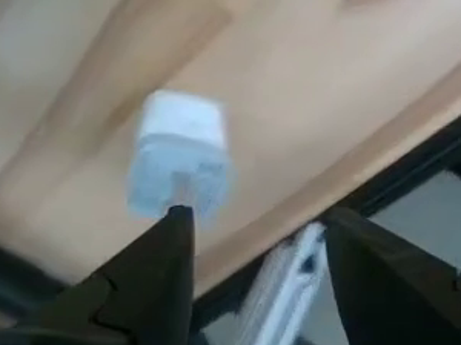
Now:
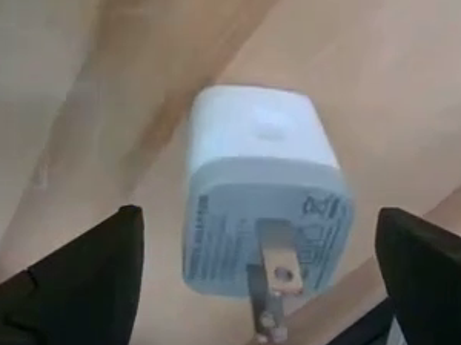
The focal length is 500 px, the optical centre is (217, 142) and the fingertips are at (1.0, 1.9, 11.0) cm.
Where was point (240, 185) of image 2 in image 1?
[169, 149]
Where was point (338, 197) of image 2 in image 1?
[221, 164]
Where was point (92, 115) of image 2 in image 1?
[79, 97]
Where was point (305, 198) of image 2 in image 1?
[201, 162]
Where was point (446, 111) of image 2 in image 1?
[303, 129]
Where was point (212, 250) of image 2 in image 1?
[147, 186]
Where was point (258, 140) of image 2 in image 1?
[183, 126]
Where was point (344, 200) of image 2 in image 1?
[224, 167]
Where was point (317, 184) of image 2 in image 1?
[213, 157]
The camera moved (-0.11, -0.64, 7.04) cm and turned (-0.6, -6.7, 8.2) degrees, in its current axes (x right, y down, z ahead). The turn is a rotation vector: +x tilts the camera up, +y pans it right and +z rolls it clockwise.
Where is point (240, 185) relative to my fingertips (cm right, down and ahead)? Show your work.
Match in image 1: (169, 149)
Lens distortion: small
With the camera's turn undone = (169, 149) rotated by (0.6, 6.7, -8.2) degrees = (229, 146)
Parallax in y = 146 - 185 = -39 px
Pixels from centre = 146 - 142 = 4 px
Depth = (focal length · move down - pixels from centre · move ahead) / parallax = (500 · (-0.64) - 4 · 7.04) / (-39) = (-320 - 28.16) / (-39) = -348.16 / (-39) = 8.9 cm
Right of the camera = (x - centre x) · depth / focal length = (240 - 217) · 8.9 / 500 = 0.4 cm
Down from the camera = (y - centre y) · depth / focal length = (185 - 142) · 8.9 / 500 = 0.8 cm
Offset = (right, down, depth) - fingertips = (0.4, 0.8, 8.9) - (1.0, 1.9, 11.0) = (-0.6, -1.1, -2.1) cm
Would closing now pinch that exact spot? maybe
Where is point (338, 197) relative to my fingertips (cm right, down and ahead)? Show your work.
Match in image 1: (221, 164)
Lens distortion: small
With the camera's turn undone = (221, 164) rotated by (0.6, 6.7, -8.2) degrees = (282, 154)
Parallax in x = 282 - 338 = -56 px
Pixels from centre = 282 - 217 = 65 px
Depth = (focal length · move right - pixels from centre · move ahead) / parallax = (500 · (-0.11) - 65 · 7.04) / (-56) = (-55 - 457.6) / (-56) = -512.6 / (-56) = 9.2 cm
Right of the camera = (x - centre x) · depth / focal length = (338 - 217) · 9.2 / 500 = 2.2 cm
Down from the camera = (y - centre y) · depth / focal length = (197 - 142) · 9.2 / 500 = 1.0 cm
Offset = (right, down, depth) - fingertips = (2.2, 1.0, 9.2) - (1.0, 1.9, 11.0) = (1.2, -0.9, -1.8) cm
Would closing now pinch that exact spot? maybe
